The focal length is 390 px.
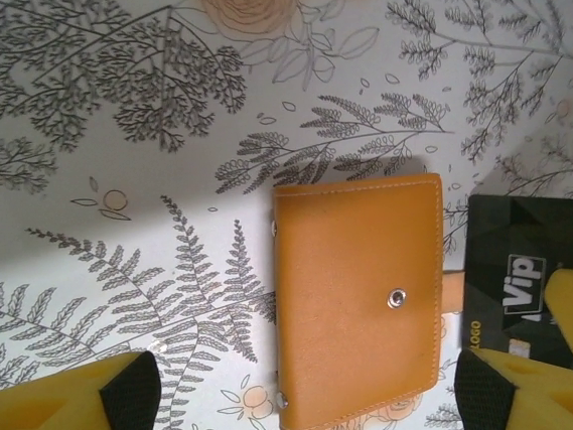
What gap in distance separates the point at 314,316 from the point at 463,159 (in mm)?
104

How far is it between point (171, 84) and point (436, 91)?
0.371 ft

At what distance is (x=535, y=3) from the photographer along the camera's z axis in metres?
0.18

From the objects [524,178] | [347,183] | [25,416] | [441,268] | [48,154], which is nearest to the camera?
[25,416]

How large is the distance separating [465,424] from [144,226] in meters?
0.12

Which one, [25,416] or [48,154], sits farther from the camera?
[48,154]

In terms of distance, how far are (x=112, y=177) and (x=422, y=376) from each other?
0.16 metres

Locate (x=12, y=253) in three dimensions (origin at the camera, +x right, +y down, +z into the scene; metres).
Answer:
(-0.090, 0.013, 0.130)

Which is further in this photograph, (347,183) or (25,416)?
(347,183)

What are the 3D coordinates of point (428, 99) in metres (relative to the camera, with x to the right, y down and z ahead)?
(0.063, -0.051, 0.173)

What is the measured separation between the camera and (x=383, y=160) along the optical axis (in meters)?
0.17

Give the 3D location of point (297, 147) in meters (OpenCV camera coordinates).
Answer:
(0.004, -0.027, 0.156)

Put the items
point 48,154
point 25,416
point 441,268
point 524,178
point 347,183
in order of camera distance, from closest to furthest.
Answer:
point 25,416 < point 48,154 < point 347,183 < point 441,268 < point 524,178

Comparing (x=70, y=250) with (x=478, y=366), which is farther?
(x=70, y=250)

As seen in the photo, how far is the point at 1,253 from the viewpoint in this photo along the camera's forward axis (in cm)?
12.9

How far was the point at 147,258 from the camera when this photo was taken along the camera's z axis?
14.4 centimetres

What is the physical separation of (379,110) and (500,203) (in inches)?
2.88

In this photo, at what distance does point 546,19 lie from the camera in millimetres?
188

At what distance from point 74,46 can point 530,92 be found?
7.88 inches

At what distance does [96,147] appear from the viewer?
0.436 ft

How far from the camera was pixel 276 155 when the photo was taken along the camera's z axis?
15.4cm

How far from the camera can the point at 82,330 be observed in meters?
0.14

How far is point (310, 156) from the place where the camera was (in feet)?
0.52
